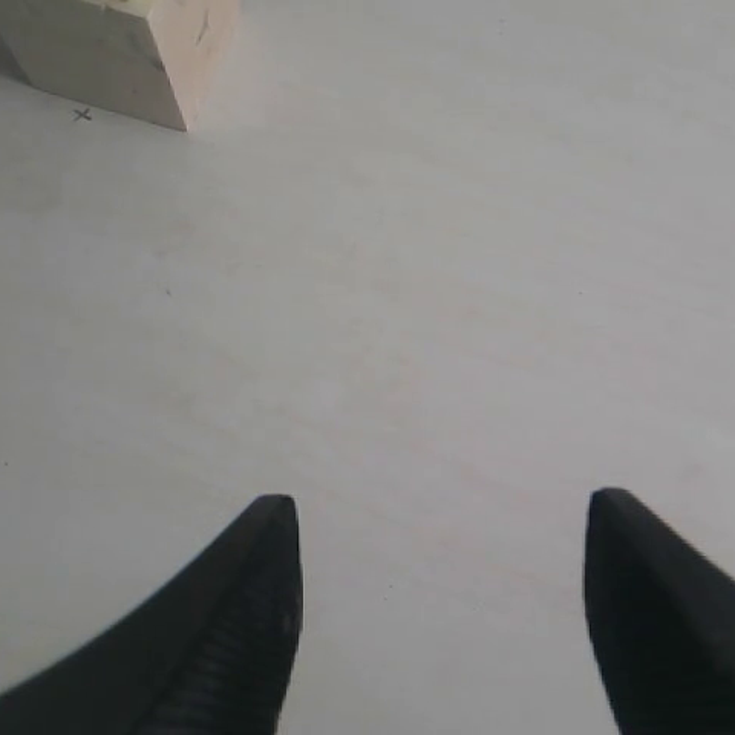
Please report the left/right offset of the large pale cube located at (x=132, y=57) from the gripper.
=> From here, 13.0 centimeters to the left.
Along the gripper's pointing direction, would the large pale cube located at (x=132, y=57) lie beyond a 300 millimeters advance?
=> nope
